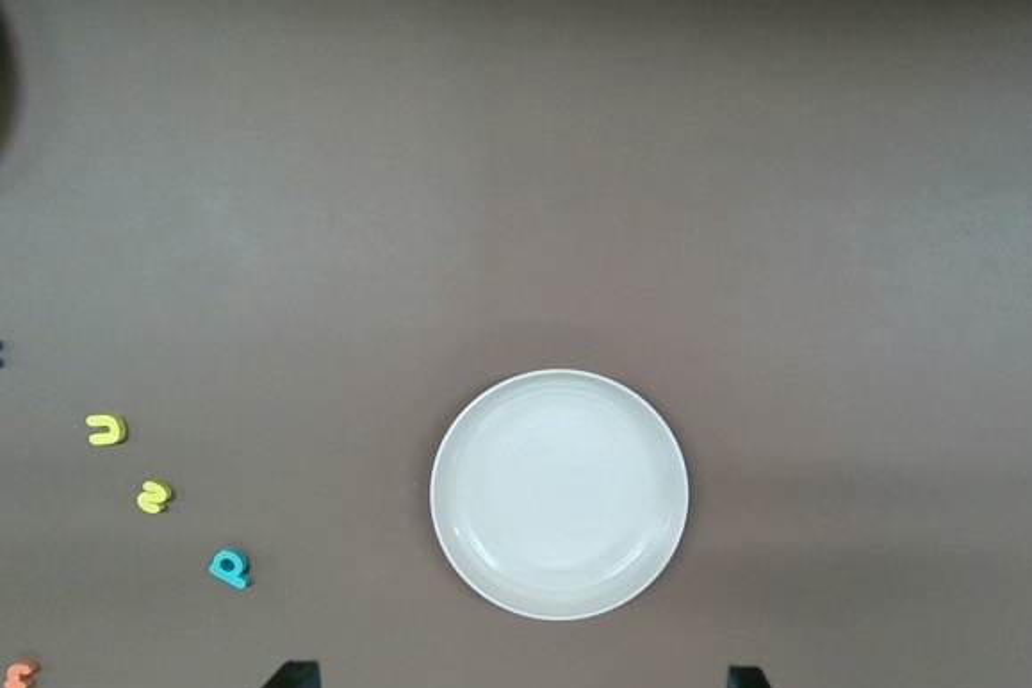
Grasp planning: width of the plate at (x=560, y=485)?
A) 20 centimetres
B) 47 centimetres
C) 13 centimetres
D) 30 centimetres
A
